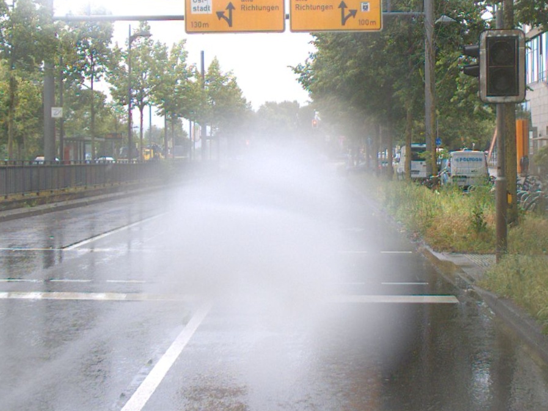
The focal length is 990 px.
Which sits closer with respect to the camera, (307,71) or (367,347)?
(367,347)

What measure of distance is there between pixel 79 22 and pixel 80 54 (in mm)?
1230

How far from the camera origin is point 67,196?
1205 inches

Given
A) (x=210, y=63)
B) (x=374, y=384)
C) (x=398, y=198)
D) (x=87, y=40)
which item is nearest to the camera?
(x=398, y=198)

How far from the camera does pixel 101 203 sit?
3147 cm

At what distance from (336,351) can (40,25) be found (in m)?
13.4

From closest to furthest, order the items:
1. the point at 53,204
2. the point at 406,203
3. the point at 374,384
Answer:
the point at 406,203, the point at 53,204, the point at 374,384

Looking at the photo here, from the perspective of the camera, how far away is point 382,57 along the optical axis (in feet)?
124

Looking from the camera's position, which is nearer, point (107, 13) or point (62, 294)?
point (62, 294)

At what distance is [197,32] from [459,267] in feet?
57.8

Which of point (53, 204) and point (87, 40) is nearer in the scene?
point (53, 204)

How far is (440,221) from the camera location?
16993 mm

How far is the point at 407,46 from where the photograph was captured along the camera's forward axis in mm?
37189

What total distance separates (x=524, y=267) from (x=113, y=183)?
95.7ft

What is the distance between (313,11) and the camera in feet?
104

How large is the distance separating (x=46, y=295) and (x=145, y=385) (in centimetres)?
461

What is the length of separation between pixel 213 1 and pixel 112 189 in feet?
29.8

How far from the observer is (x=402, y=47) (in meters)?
37.2

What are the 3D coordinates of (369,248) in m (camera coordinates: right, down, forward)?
(6.10, 2.62, 62.41)

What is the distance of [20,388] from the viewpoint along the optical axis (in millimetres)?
6565

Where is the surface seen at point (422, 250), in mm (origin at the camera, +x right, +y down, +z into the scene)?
(2768, 802, 18314)

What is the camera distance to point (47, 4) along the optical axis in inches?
1092

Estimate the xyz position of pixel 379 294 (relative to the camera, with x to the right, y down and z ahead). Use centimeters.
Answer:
(116, 93, 1081)
